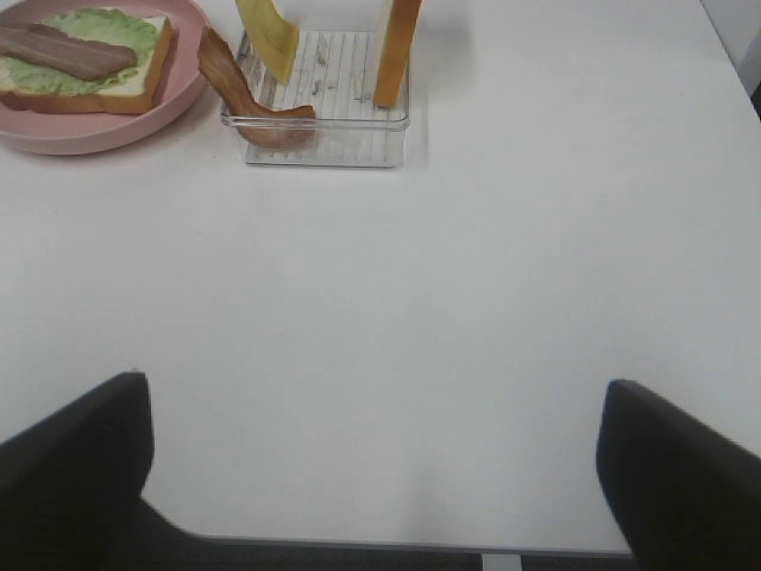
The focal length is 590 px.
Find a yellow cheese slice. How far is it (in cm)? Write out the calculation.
Pixel: (400, 30)
Opposite edges: (378, 47), (408, 55)
Span in pixels = √((408 − 378)² + (55 − 47)²) = 31 px
Real span ≈ 2.3 cm
Distance = focal length × real span ÷ span in pixels = 590 × 2.3 ÷ 31 = 43.8 cm
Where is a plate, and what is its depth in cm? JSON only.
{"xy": [41, 133], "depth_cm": 46.3}
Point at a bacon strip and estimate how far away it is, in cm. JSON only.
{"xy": [88, 60], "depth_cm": 46.9}
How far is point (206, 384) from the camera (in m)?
0.349
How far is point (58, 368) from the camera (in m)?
0.357
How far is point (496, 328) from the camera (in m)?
0.368
